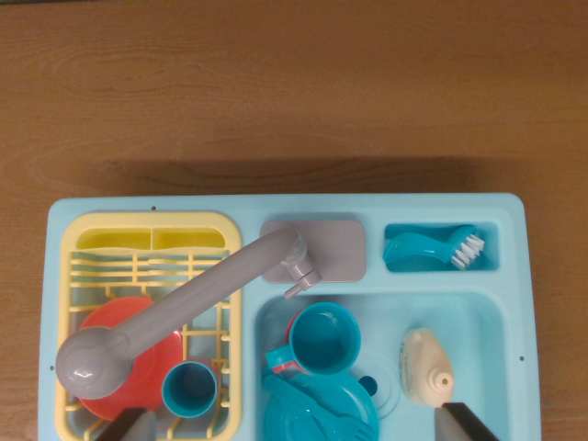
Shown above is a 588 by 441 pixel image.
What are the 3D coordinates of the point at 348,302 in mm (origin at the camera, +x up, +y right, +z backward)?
(-70, 47, -513)

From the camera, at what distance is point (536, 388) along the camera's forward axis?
0.448 meters

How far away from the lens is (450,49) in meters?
0.579

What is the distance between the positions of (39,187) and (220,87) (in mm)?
204

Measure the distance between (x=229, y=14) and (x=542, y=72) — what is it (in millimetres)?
326

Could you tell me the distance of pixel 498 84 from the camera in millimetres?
576

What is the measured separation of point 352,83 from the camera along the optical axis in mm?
572

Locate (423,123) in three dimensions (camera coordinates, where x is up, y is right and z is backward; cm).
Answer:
(10.4, 12.7, -56.9)

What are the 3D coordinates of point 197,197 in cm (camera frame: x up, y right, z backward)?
(2.4, -8.2, -45.8)

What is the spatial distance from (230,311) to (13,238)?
255mm

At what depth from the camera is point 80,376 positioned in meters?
0.245

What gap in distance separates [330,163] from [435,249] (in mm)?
150

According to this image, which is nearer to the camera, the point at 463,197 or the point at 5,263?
the point at 463,197

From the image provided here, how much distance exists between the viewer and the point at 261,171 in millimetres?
559

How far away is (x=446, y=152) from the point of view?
22.32 inches

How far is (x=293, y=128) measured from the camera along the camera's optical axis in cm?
56.5

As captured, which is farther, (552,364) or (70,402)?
(552,364)

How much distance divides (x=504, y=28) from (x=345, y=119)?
0.191 metres

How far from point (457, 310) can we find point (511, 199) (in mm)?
115

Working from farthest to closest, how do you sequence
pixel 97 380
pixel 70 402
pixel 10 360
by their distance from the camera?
pixel 10 360, pixel 70 402, pixel 97 380

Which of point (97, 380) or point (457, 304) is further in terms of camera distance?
point (457, 304)

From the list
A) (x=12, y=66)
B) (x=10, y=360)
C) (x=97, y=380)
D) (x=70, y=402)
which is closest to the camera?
(x=97, y=380)

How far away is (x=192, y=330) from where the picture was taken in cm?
50.3
